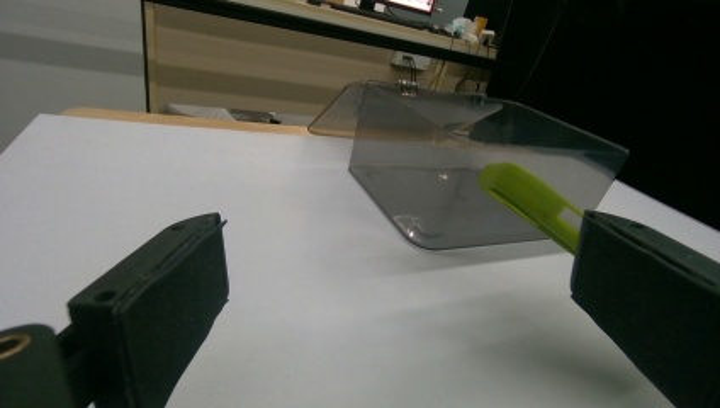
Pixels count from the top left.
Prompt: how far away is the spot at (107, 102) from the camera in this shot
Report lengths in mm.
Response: 1252

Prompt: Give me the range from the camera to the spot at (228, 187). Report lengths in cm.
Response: 32.6

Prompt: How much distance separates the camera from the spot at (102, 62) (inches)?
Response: 46.6

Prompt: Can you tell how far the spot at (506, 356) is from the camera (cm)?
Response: 22.4

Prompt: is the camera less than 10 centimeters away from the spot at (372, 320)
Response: No.

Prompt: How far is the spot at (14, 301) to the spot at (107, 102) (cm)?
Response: 133.5

